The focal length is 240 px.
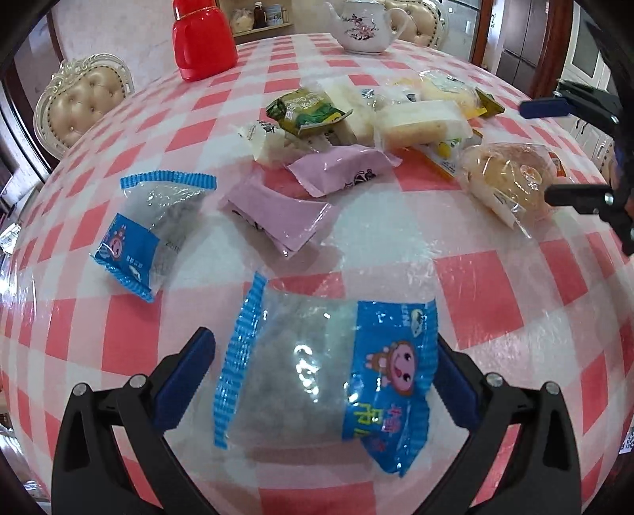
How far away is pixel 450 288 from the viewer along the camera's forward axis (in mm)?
125

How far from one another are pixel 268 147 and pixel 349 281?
10.1 centimetres

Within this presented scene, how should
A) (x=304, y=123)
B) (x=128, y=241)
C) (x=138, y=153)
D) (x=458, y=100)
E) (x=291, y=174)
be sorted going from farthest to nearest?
(x=138, y=153), (x=458, y=100), (x=291, y=174), (x=304, y=123), (x=128, y=241)

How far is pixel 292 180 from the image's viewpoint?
17.3 cm

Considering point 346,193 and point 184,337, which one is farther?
point 346,193

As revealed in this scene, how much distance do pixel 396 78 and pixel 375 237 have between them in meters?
0.335

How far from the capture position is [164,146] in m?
0.226

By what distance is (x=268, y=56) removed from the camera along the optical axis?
1.352ft

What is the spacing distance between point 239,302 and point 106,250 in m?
0.100

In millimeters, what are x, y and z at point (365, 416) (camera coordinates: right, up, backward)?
(17, -55, -73)

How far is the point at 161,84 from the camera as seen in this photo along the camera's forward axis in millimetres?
437

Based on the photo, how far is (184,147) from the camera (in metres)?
0.216

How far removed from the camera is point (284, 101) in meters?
0.155

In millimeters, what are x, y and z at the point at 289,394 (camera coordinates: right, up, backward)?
(-10, -50, -82)

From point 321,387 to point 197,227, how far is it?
0.134 m

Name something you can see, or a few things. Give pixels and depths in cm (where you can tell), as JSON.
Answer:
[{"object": "red jug", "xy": [202, 40]}, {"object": "green packet", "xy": [307, 108], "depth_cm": 15.7}, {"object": "teapot", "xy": [365, 23]}, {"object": "matching blue packet", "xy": [146, 229], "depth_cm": 11.8}, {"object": "pink checked tablecloth", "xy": [475, 285], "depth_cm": 12.4}, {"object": "cartoon label", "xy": [400, 370], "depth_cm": 8.0}]

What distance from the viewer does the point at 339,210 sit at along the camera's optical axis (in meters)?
0.156

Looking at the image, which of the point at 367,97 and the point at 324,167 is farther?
the point at 367,97
